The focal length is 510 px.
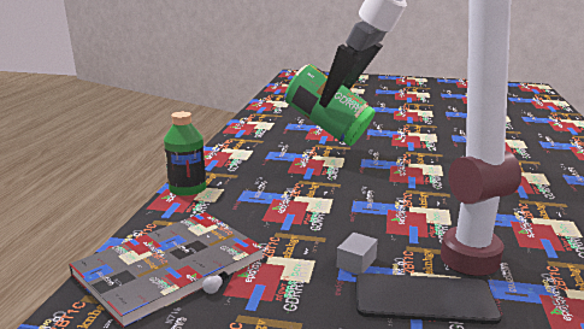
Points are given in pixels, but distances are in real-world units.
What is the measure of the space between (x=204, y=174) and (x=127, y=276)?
0.280 metres

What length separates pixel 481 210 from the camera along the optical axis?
61.5 centimetres

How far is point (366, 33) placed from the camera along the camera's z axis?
0.803 meters

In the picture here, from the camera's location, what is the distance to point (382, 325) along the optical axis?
550 mm

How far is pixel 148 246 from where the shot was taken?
670 mm

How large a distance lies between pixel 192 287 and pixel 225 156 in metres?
0.440

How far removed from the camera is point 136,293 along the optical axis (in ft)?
1.895

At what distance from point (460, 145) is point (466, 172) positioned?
0.500 meters

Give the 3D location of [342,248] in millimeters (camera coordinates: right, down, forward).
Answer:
(64, 107, 641)

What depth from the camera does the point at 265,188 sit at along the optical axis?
0.874 meters

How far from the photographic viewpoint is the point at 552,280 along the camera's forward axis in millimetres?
628

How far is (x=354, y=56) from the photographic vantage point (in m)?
0.824

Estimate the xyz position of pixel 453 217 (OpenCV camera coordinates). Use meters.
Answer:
(0.249, 0.082, 0.780)

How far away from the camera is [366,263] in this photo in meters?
0.645

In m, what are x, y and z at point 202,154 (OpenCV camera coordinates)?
(-0.147, -0.015, 0.845)
